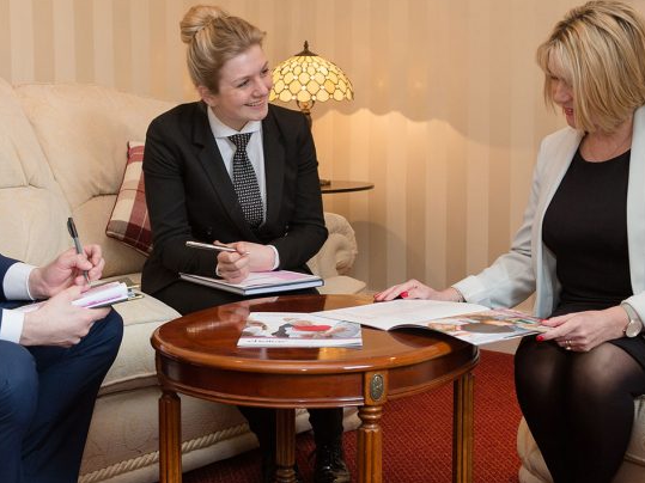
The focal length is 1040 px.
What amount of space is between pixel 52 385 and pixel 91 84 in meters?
1.77

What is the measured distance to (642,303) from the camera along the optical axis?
2016 millimetres

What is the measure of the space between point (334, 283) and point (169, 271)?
2.25ft

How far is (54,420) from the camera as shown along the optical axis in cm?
206

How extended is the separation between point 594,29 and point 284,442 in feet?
3.48

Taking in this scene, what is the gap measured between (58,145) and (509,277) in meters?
1.44

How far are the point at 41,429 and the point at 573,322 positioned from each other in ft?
3.45

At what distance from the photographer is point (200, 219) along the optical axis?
2587 millimetres

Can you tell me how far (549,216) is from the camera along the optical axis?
225 cm

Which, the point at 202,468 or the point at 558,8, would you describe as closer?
the point at 202,468

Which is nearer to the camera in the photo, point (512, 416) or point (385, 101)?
point (512, 416)

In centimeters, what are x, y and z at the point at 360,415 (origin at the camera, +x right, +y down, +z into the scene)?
(6, 28, 171)

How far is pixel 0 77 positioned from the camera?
333 centimetres

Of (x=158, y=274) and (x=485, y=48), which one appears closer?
(x=158, y=274)

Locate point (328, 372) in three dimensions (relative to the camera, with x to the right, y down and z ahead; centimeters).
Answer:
(1, 21, 165)

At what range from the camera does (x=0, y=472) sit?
1.80 meters

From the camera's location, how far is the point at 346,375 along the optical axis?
167cm

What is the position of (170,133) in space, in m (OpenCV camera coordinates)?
(-0.38, -0.27, 2.56)

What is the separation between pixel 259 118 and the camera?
2.56 meters

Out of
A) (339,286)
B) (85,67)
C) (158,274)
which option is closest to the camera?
(158,274)

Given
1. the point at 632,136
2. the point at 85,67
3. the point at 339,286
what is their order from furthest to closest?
the point at 85,67 → the point at 339,286 → the point at 632,136

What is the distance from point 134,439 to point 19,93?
1.26m

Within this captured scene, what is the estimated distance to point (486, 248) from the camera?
13.5ft
